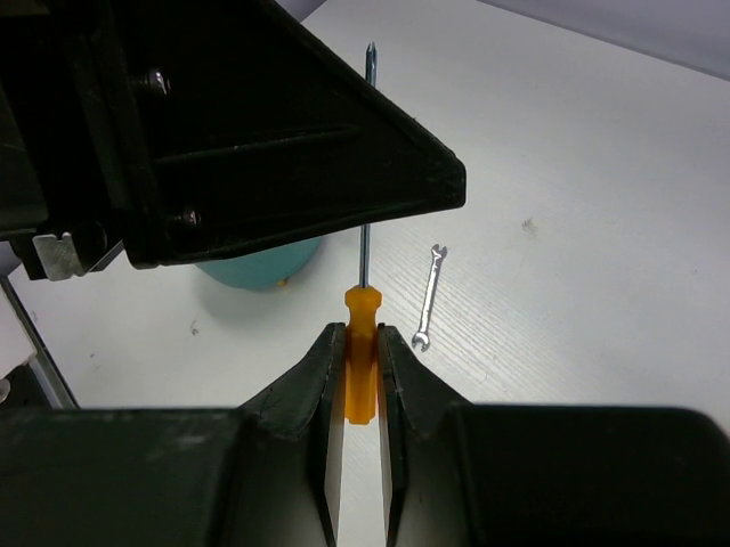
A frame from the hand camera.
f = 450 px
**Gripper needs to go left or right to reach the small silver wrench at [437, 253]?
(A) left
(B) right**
B

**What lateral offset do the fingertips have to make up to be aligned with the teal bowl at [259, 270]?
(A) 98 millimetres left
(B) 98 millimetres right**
A

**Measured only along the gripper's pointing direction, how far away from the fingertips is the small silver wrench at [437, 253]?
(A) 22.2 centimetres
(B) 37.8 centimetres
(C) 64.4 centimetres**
A

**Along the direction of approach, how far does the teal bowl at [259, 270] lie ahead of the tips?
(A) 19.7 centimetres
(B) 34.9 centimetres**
A

